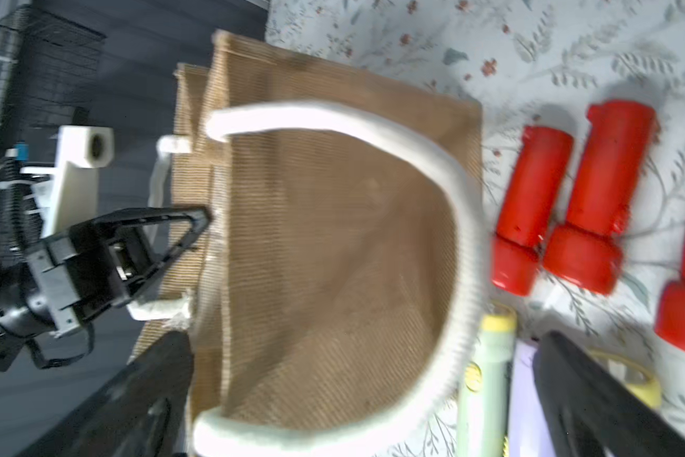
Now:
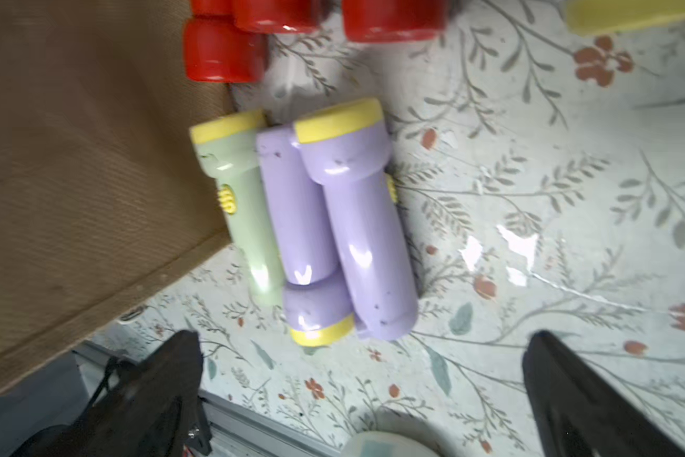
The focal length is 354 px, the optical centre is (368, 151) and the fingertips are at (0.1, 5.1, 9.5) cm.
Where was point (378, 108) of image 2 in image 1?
[659, 390]
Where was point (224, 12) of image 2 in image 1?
[526, 245]
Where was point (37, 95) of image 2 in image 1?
[399, 261]
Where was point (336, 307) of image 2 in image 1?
out of view
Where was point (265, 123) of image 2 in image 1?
[517, 327]
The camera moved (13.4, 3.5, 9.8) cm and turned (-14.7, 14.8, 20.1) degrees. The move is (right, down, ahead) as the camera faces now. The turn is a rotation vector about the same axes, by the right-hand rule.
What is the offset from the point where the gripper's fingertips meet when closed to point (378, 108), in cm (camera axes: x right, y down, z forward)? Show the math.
Same point in image 1: (659, 390)
Lens distortion: small
Corrected for the turn = (659, 390) rotated by (14.7, -14.8, -20.1) degrees = (548, 181)
Shift in x = 548 - 378 = 170 px
Pixels from centre = 548 - 368 = 180 px
Depth = (focal length × move right - pixels from centre × move ahead) / shift = (354 × 13.4 - 180 × 9.8) / 170 = (4743.6 - 1764) / 170 = 2979.6 / 170 = 17.5 cm
Right of the camera = (x - centre x) × depth / focal length = (378 - 368) × 17.5 / 354 = 0.5 cm
Down from the camera = (y - centre y) × depth / focal length = (108 - 151) × 17.5 / 354 = -2.1 cm
Offset = (right, down, depth) - fingertips = (0.5, -2.1, 17.5) - (0.1, 5.1, 9.5) = (0.4, -7.2, 8.0) cm
Would closing now pinch that exact spot? no
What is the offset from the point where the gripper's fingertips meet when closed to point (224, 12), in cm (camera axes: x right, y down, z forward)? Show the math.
Same point in image 1: (526, 245)
Lens distortion: small
Corrected for the turn = (526, 245) rotated by (14.7, -14.8, -20.1) degrees = (430, 111)
Shift in x = 430 - 224 = 206 px
Pixels from centre = 430 - 368 = 62 px
Depth = (focal length × move right - pixels from centre × move ahead) / shift = (354 × 13.4 - 62 × 9.8) / 206 = (4743.6 - 607.6) / 206 = 4136 / 206 = 20.1 cm
Right of the camera ≈ -8.1 cm
Down from the camera ≈ -7.3 cm
Offset = (right, down, depth) - fingertips = (-8.1, -7.3, 20.1) - (0.1, 5.1, 9.5) = (-8.2, -12.4, 10.6) cm
Would closing now pinch that exact spot? no
